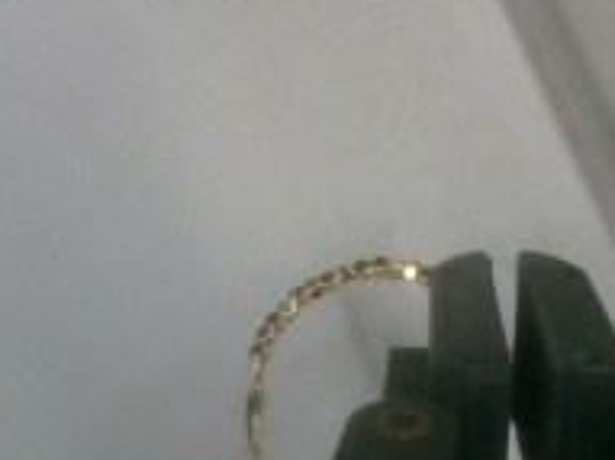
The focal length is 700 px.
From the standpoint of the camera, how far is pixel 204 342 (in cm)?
15.0

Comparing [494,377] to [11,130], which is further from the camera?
[11,130]

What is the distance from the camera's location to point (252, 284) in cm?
15.1

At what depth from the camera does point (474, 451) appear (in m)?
0.072

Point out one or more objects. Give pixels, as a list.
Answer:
- thin gold bracelet (313, 297)

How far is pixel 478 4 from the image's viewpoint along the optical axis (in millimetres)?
158

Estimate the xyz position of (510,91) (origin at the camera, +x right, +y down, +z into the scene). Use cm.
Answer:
(4.6, -3.1, 15.3)

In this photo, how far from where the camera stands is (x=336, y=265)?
0.493 feet

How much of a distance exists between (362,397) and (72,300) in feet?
0.206

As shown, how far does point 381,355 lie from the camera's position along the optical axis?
0.146 metres

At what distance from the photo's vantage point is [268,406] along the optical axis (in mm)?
146

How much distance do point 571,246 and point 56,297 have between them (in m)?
0.109

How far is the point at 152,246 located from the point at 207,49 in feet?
0.146

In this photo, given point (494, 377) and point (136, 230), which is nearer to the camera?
point (494, 377)

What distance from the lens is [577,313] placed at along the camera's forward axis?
0.079 metres

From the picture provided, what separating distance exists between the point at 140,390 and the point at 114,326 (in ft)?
0.047

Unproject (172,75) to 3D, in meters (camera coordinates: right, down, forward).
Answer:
(-0.028, -0.033, 0.161)
